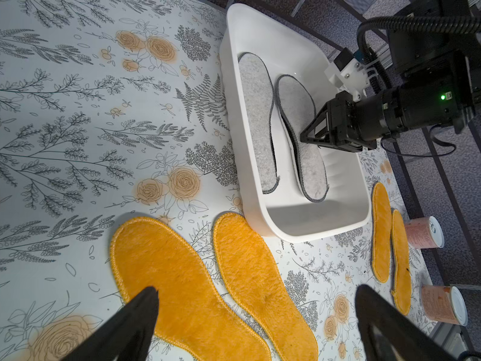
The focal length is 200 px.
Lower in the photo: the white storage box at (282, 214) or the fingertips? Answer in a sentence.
The fingertips are lower in the photo.
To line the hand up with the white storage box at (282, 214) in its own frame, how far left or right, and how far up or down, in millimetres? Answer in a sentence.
The gripper should go 47 millimetres to the right and 110 millimetres down.
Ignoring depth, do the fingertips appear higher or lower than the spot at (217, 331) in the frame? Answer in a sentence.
In the frame, the fingertips appear higher than the spot at (217, 331).
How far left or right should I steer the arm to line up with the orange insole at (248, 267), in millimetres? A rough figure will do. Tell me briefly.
Approximately 8 millimetres to the left.
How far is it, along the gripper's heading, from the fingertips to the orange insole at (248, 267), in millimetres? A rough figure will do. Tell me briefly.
133 millimetres from the fingertips.
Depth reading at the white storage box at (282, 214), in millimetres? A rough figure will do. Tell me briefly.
Approximately 332 millimetres.
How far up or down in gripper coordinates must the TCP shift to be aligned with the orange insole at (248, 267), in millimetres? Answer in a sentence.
The up/down move of the end effector in its own frame that lines it up with the orange insole at (248, 267) is 136 millimetres down.
